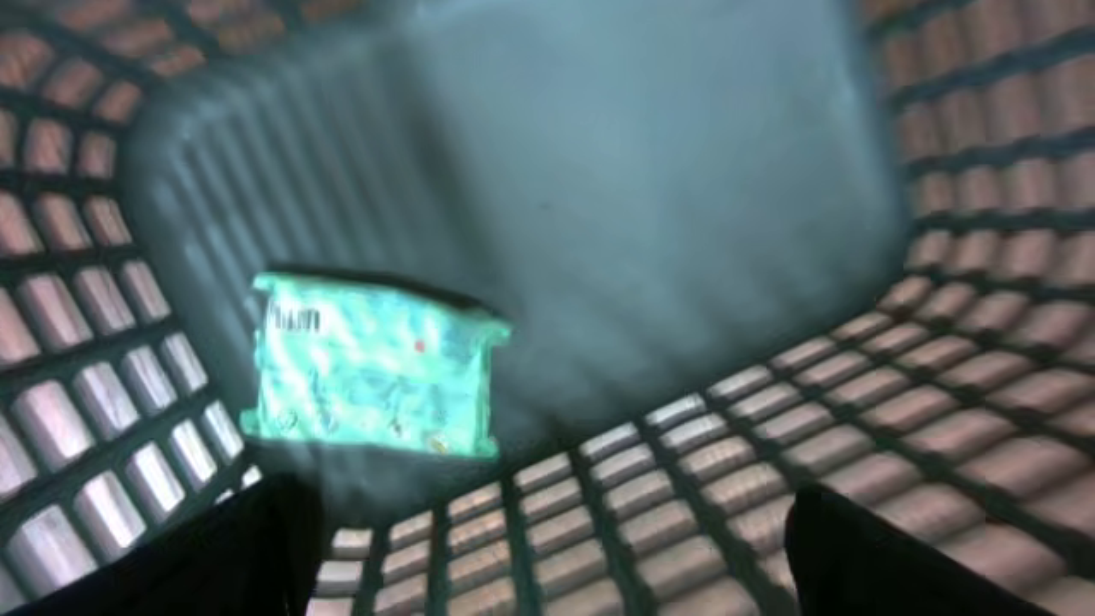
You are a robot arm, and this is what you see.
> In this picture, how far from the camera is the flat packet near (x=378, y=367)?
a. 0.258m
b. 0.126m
a. 0.258m
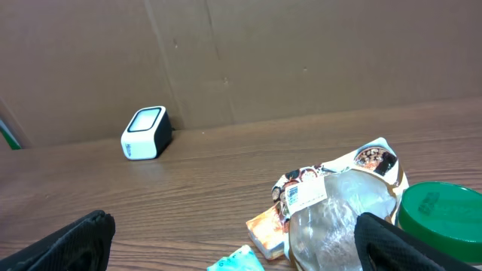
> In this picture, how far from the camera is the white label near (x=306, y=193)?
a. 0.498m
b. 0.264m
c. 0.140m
b. 0.264m
